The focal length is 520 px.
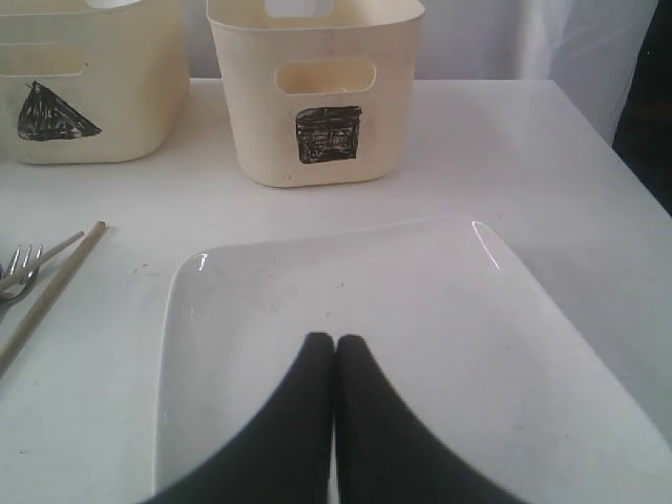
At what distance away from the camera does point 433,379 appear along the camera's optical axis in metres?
0.314

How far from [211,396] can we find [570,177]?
0.387m

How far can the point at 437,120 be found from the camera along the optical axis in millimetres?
619

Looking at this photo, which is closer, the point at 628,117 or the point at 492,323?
the point at 492,323

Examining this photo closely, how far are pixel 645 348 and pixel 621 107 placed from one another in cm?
53.4

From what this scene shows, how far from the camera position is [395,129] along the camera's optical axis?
0.470m

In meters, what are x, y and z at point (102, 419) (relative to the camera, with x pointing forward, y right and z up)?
(0.298, -0.132, -0.108)

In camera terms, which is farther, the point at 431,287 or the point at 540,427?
the point at 431,287

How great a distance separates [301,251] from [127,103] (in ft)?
0.793

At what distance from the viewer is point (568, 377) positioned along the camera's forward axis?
31.1cm

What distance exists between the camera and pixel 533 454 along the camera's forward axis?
0.275 m

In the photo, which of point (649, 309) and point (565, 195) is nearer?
point (649, 309)

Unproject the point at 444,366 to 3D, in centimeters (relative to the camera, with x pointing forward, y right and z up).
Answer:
(32.1, 6.8, -8.5)

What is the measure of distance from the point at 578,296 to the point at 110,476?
0.316m

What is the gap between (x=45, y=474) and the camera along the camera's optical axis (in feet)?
0.893

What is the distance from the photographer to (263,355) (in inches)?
13.07

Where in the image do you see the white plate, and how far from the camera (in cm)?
(420, 305), 36.4 cm

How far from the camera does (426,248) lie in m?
0.412
